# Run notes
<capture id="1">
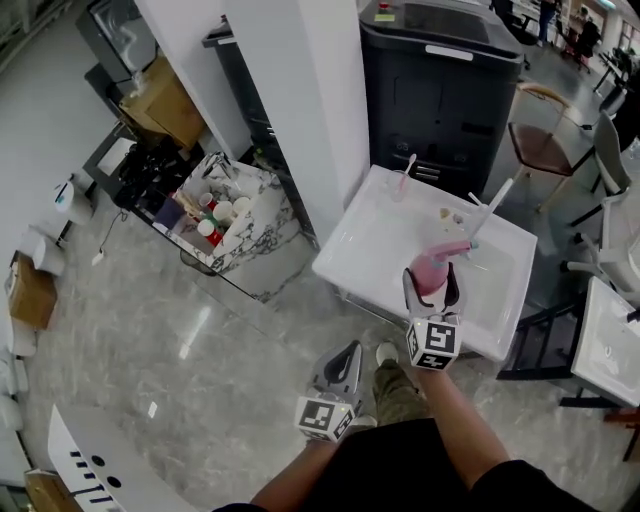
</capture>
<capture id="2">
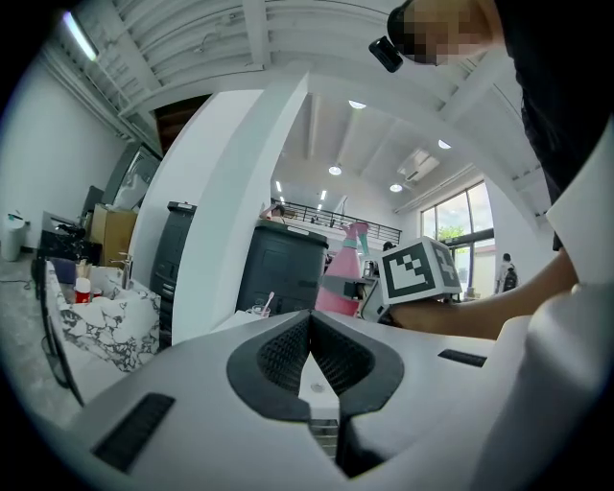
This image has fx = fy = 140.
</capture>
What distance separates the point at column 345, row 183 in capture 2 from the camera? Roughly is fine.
Approximately 6.9 m.
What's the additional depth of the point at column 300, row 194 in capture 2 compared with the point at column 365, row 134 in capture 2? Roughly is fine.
I'd say 2.6 m.
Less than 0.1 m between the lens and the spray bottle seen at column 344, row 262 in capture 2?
no
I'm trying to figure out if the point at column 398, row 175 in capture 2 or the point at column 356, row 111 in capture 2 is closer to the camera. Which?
The point at column 356, row 111 in capture 2, I think.
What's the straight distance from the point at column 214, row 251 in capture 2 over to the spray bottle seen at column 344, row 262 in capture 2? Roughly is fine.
Approximately 0.5 m.
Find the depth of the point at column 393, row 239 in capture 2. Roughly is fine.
7.1 m from the camera.
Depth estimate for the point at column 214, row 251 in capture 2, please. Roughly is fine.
The camera is 0.5 m from the point at column 214, row 251 in capture 2.
